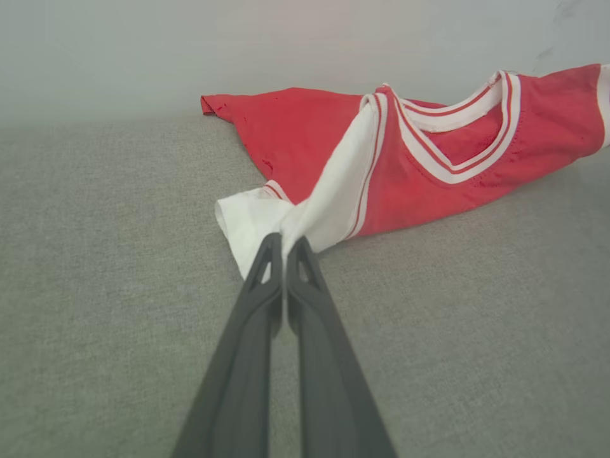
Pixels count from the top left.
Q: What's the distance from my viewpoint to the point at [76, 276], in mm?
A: It's about 185 millimeters away.
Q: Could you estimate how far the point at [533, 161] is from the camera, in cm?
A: 28.8 centimeters or so.
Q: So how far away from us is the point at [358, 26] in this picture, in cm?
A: It's roughly 48.4 centimeters from the lens.
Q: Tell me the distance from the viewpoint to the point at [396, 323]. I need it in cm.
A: Approximately 20.2 centimeters.
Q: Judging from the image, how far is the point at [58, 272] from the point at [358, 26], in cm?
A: They're about 51.9 centimeters apart.
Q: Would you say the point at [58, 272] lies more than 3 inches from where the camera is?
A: Yes.
